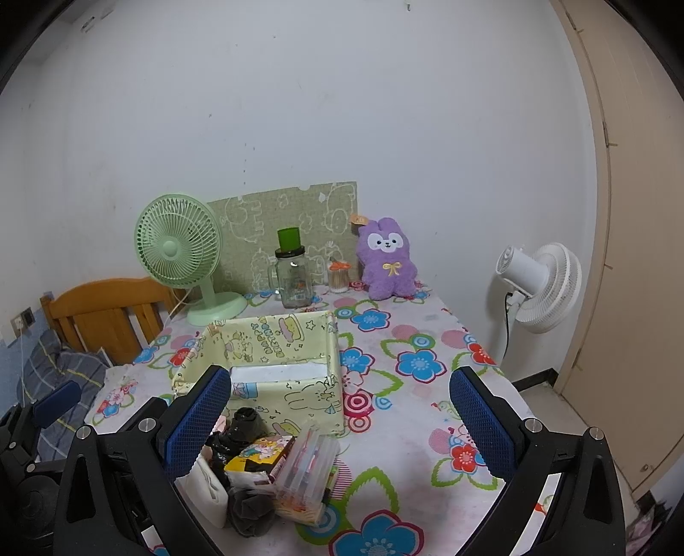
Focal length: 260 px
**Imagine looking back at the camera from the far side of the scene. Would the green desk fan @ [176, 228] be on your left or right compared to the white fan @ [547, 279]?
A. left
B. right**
B

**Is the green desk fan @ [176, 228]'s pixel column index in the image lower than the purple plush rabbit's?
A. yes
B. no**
A

